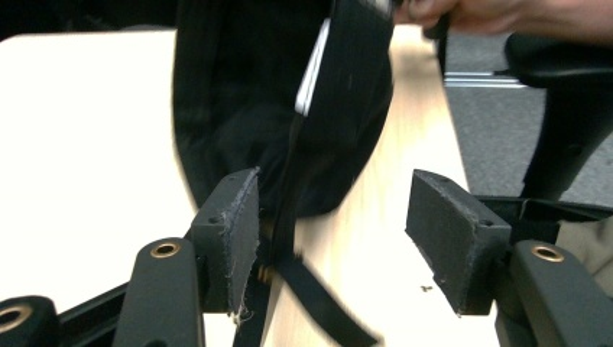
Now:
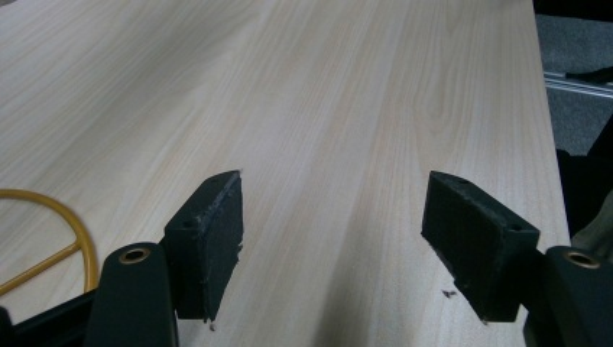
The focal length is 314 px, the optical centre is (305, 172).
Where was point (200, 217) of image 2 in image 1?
on the gripper
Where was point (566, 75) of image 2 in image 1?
[494, 73]
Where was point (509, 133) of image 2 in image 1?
hidden
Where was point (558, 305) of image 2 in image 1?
on the gripper
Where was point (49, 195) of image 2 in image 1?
out of view
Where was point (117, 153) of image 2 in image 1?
out of view
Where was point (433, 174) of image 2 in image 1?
on the gripper
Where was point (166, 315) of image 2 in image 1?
on the gripper
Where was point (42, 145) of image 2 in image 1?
out of view
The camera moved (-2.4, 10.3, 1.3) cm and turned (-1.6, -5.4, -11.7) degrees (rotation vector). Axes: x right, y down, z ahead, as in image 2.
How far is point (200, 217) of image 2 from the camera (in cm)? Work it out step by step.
Match in image 1: it moves with the camera, so can't triangulate
Estimated depth ≈ 7.3 cm
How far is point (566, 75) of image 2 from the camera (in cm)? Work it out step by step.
Match in image 1: (494, 73)
Lens distortion: small
With the camera's turn undone = (494, 73) rotated by (1.6, 5.4, 11.7) degrees = (557, 103)
Parallax in y = 103 - 75 = 28 px
Pixels from centre = 103 - 172 = -69 px
Depth = (focal length * move down - pixels from centre * move ahead) / parallax = (314 * 10.3 - (-69) * 1.3) / 28 = (3234.2 - (-89.7)) / 28 = 3323.9 / 28 = 118.7 cm
